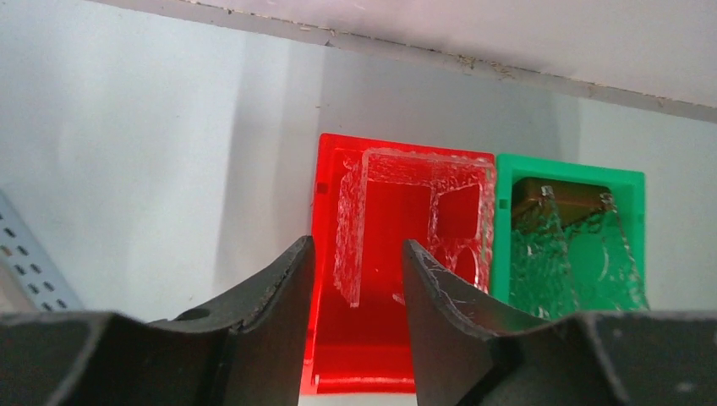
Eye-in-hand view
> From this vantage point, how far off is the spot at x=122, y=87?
It's about 0.282 m away.
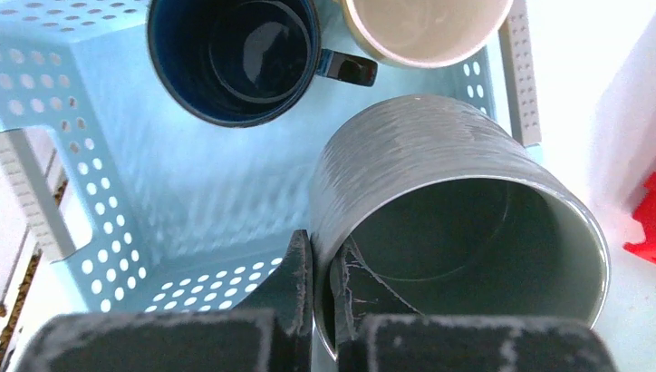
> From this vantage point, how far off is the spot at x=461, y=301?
It's about 0.163 m away.
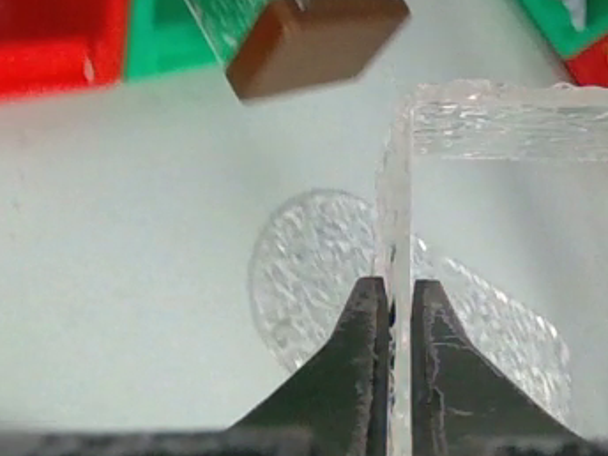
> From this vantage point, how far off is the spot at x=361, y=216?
It's about 0.487 m away.
